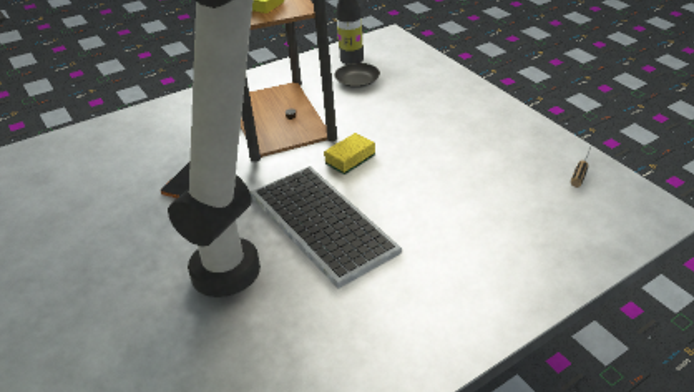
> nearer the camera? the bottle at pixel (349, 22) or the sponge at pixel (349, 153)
the sponge
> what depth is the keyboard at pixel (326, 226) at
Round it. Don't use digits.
one hundred twenty-five centimetres
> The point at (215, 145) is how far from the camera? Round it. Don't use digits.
ninety-eight centimetres
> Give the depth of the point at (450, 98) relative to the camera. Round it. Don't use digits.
one hundred fifty-eight centimetres
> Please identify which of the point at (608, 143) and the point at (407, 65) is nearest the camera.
the point at (407, 65)
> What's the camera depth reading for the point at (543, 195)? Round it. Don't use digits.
one hundred twenty-nine centimetres
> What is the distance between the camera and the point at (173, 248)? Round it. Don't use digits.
one hundred twenty-six centimetres
